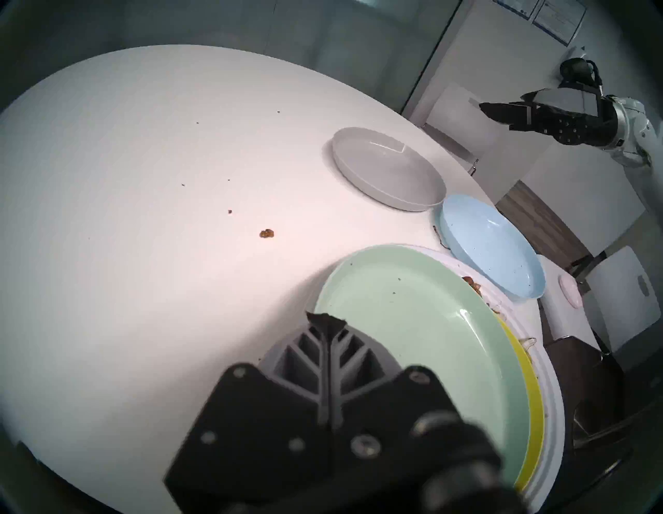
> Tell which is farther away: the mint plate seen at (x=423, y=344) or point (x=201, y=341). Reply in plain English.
Of the mint plate seen at (x=423, y=344) and point (x=201, y=341), the one with the larger depth is the mint plate seen at (x=423, y=344).
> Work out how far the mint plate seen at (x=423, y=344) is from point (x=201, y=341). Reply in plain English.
The distance from the mint plate seen at (x=423, y=344) to point (x=201, y=341) is 15.8 cm.
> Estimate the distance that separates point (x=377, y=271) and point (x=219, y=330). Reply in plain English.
Taking depth into account, point (x=377, y=271) and point (x=219, y=330) are 12.3 cm apart.
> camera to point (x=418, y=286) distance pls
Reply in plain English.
The distance from the camera to point (x=418, y=286) is 21.1 cm.
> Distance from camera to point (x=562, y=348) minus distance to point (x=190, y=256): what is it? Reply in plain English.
The depth gap between point (x=190, y=256) and the farther point (x=562, y=348) is 63.5 cm.
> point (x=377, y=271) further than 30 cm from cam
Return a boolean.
False
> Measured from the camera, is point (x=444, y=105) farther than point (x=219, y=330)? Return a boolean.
True
